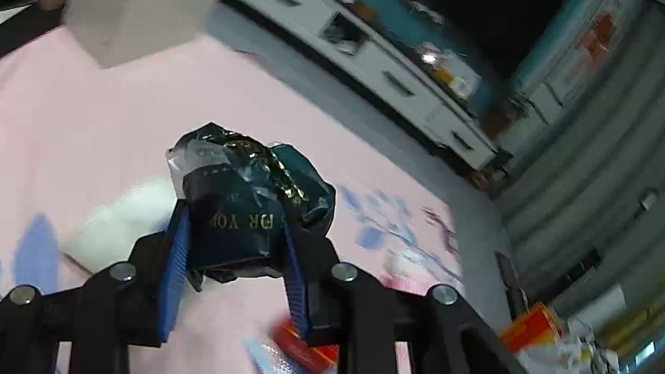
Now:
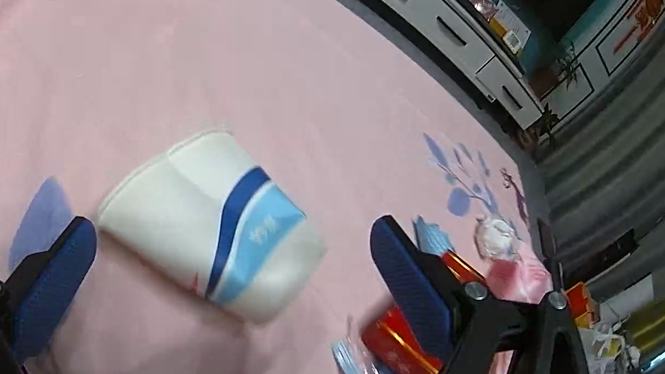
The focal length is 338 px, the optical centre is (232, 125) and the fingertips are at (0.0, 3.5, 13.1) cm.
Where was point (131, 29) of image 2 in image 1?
[95, 106]
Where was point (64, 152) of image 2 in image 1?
[47, 196]
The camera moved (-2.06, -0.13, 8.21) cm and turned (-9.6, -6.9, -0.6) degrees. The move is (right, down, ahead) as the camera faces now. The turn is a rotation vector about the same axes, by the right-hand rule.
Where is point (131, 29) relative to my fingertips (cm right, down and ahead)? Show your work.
In image 1: (95, 106)
Lens distortion: too large to triangulate
Depth by eye ≈ 23.3 cm
Right of the camera ≈ -7.4 cm
Down from the camera ≈ -7.0 cm
From the fingertips = (right, down, depth) - fingertips = (-7.4, -7.0, 23.3) - (0.0, 3.5, 13.1) = (-7.4, -10.5, 10.2) cm
Would closing now pinch that exact spot? no
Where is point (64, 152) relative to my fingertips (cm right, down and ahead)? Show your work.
In image 1: (47, 196)
Lens distortion: too large to triangulate
Depth by eye ≈ 16.3 cm
Right of the camera ≈ -8.9 cm
Down from the camera ≈ 1.4 cm
From the fingertips = (right, down, depth) - fingertips = (-8.9, 1.4, 16.3) - (0.0, 3.5, 13.1) = (-8.9, -2.1, 3.2) cm
Would closing now pinch that exact spot? no
